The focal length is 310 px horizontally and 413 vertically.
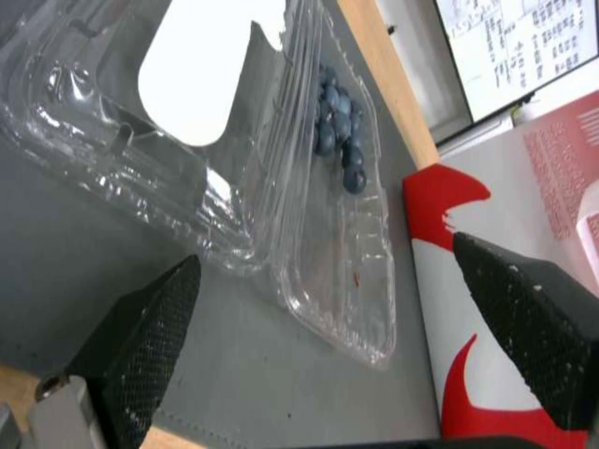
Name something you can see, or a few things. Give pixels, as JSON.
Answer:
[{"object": "clear tray", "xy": [331, 249]}]

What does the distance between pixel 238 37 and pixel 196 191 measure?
0.057 meters

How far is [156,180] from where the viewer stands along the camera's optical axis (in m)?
0.122

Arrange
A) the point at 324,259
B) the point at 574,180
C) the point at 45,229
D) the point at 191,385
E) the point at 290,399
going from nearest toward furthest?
the point at 45,229
the point at 191,385
the point at 290,399
the point at 324,259
the point at 574,180

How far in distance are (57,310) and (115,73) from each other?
7.1cm

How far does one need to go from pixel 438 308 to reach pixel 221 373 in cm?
29.0

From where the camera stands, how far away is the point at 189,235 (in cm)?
12.8

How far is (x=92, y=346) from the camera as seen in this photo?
72 millimetres

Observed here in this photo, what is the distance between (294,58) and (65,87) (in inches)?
6.82

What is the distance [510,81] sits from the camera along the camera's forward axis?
2609 millimetres

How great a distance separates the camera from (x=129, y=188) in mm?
112

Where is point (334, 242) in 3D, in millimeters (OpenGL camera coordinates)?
(27, -8, -226)

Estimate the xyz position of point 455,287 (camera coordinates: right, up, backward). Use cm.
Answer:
(17.2, -4.9, -33.2)

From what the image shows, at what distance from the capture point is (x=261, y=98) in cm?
19.4

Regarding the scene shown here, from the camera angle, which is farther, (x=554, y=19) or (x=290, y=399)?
(x=554, y=19)

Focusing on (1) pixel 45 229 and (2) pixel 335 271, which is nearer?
(1) pixel 45 229

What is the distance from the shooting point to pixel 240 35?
14.3 cm

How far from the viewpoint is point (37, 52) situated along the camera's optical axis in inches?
3.88
